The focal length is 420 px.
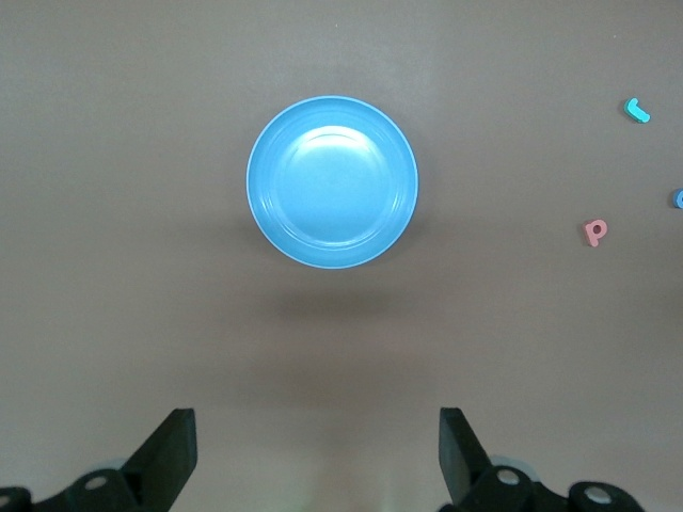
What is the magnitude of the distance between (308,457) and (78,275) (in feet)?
1.321

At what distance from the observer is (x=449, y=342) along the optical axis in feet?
1.826

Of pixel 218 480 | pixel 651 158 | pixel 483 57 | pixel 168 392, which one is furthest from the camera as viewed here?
pixel 218 480

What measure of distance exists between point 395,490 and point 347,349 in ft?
0.811

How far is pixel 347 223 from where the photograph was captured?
0.507m

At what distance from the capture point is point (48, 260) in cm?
52.2

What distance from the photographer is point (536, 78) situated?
47.0cm

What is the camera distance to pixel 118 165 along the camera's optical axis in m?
0.491

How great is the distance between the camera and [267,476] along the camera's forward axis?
0.612 meters

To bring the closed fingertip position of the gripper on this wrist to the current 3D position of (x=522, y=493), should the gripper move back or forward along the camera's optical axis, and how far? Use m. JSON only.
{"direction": "back", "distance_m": 0.066}

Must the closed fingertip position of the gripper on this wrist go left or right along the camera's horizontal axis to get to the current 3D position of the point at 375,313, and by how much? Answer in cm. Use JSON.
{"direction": "right", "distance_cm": 5.0}

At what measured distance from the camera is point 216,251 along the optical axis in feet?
1.708

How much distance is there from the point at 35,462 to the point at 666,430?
0.921 meters

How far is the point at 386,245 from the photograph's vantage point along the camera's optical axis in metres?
0.496

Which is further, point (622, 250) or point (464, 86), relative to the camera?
point (622, 250)

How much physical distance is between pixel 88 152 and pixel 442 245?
1.454 ft

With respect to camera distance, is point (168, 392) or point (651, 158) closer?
point (651, 158)

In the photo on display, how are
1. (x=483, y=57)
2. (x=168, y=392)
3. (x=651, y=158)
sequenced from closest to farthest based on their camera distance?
(x=483, y=57), (x=651, y=158), (x=168, y=392)

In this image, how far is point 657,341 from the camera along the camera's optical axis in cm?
56.0

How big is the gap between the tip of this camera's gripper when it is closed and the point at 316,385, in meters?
0.424

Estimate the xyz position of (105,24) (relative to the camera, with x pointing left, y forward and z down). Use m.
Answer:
(0.264, 0.451, -0.260)

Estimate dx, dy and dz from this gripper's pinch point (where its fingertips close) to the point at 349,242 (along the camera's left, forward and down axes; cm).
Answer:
(-1.6, 34.6, -8.4)

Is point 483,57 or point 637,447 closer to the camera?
point 483,57

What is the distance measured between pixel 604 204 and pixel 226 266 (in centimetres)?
47.9

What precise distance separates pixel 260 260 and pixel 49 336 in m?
0.308

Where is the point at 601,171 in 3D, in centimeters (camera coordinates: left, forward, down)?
(-31.2, 49.9, -10.9)

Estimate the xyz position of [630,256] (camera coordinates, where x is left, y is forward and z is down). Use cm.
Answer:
(-36.7, 52.7, -0.5)
